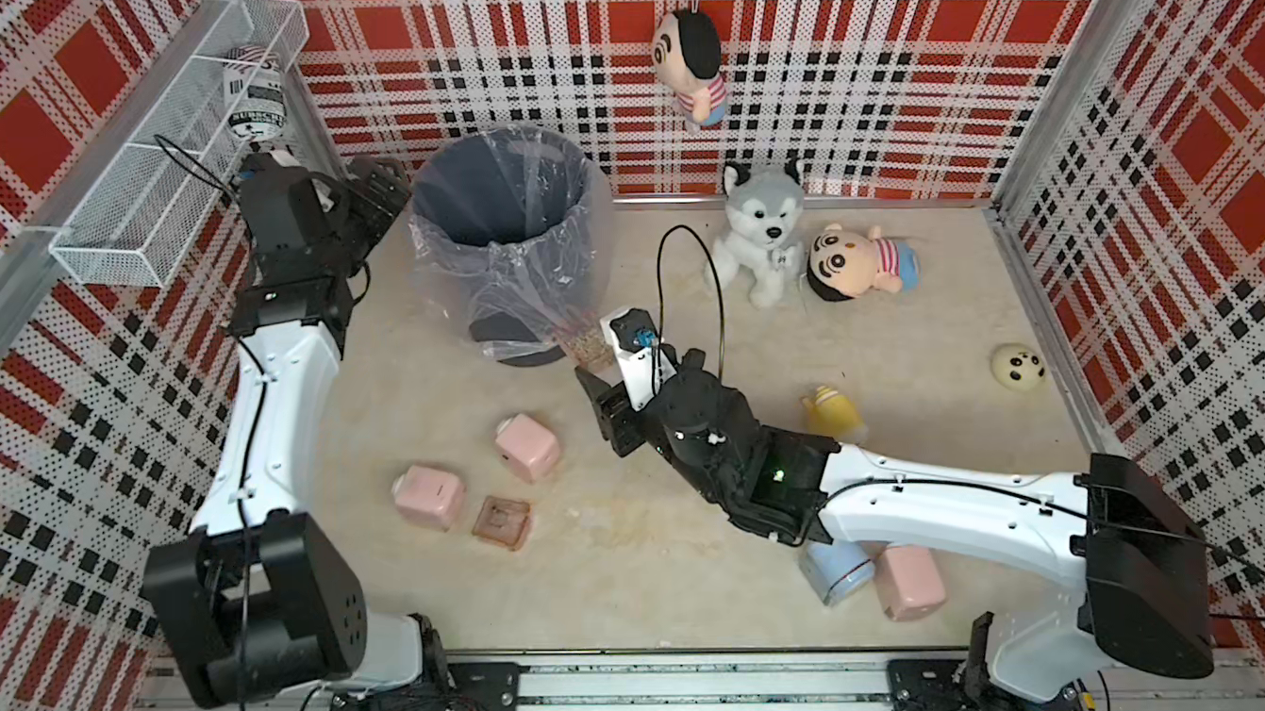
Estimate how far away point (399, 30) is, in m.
1.017
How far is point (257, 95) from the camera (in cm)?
79.4
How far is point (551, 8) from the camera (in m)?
0.990
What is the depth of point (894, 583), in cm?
77.0
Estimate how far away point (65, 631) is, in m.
0.668
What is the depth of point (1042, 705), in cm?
62.7
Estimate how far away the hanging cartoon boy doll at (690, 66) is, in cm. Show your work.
Edge pixels: (680, 10), (699, 123)
Physical size ≈ 15.6 cm
Apparent size = √((699 − 680)² + (123 − 10)²) = 115 px
Focal length ≈ 690 px
Distance from the camera = focal length × physical size / apparent size = 690 × 15.6 / 115 = 93.6 cm
